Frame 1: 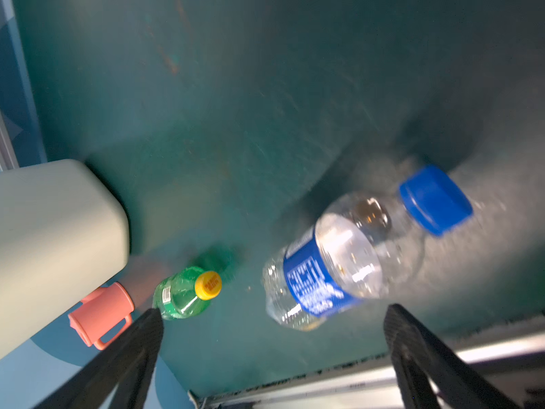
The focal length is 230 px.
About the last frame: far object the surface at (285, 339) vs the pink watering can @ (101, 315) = The pink watering can @ (101, 315).
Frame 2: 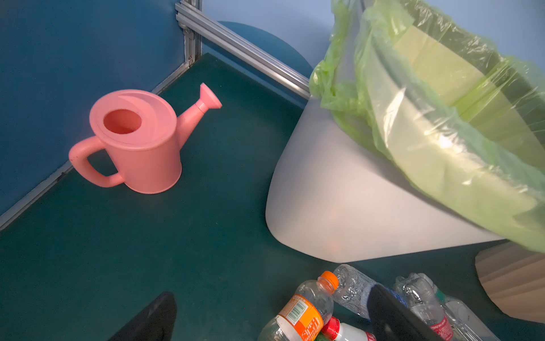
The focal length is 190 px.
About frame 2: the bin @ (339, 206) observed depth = 19.7 centimetres.
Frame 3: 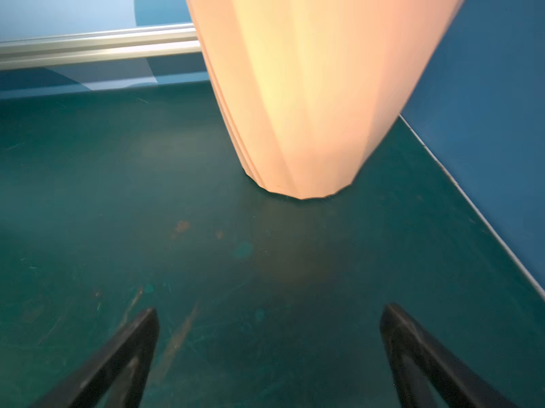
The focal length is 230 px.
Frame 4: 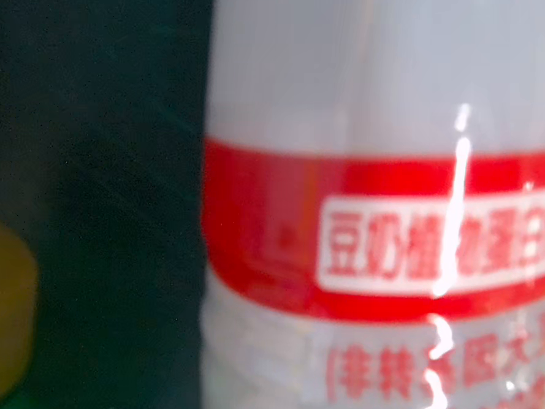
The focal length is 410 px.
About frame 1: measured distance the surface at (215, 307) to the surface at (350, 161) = 32.5 centimetres.
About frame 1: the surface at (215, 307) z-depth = 38.6 centimetres.
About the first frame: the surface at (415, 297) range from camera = 18.4 centimetres.
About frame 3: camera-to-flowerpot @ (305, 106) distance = 14.7 centimetres.
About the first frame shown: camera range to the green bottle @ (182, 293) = 30.6 centimetres.
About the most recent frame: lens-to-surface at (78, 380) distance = 10.7 centimetres.
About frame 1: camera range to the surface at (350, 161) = 16.6 centimetres.
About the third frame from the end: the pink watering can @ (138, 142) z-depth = 23.3 centimetres.
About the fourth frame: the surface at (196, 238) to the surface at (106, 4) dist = 3.9 centimetres.
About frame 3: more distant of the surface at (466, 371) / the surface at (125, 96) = The surface at (125, 96).
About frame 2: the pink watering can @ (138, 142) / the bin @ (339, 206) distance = 24.6 centimetres.
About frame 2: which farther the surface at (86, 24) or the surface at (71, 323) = The surface at (86, 24).
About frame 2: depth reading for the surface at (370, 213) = 18.9 centimetres.
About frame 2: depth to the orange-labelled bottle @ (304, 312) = 27.0 centimetres.
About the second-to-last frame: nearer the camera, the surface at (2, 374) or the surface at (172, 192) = The surface at (2, 374).
